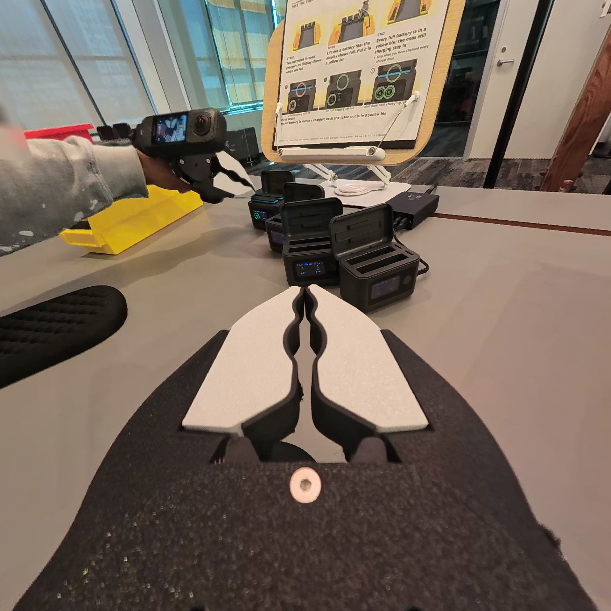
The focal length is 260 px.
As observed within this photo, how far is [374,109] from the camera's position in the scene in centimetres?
41.0

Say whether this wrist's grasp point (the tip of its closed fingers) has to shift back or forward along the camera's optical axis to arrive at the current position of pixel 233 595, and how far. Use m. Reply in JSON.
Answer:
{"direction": "back", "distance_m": 0.106}

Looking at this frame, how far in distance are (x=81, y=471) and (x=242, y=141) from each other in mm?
5068

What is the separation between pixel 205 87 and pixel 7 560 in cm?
525.3

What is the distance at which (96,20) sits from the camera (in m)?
2.91

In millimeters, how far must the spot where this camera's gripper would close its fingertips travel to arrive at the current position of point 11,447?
268

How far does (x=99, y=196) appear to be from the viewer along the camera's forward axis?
0.33 metres

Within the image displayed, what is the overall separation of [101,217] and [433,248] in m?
0.53

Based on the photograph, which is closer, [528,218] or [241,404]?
[241,404]

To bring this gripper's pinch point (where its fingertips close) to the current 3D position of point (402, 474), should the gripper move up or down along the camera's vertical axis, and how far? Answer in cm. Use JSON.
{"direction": "down", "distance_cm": 4.2}

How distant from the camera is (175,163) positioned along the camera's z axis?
13.69 inches

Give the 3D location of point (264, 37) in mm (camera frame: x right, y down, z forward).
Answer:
(-714, -4680, 4475)

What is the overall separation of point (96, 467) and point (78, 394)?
0.09m

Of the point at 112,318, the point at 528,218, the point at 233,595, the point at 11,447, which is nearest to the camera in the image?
the point at 233,595

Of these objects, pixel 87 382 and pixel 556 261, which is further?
pixel 556 261

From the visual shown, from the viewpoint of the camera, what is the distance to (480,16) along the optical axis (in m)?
2.60

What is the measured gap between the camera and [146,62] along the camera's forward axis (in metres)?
3.31

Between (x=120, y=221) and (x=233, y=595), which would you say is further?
(x=120, y=221)

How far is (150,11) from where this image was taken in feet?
9.87

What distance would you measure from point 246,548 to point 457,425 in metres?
0.05

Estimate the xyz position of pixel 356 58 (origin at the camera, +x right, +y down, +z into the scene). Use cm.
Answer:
(8.2, -39.7, 41.2)

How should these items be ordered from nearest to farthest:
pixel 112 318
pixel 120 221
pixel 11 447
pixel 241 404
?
pixel 241 404, pixel 11 447, pixel 112 318, pixel 120 221

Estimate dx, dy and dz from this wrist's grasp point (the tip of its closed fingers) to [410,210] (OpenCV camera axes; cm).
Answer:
(16.8, -14.3, 26.6)

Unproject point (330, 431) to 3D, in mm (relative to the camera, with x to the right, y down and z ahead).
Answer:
(7, 36, 73)

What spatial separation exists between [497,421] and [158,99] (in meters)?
4.94

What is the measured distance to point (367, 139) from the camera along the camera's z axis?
1.380 ft

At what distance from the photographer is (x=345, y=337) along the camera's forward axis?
0.09 metres
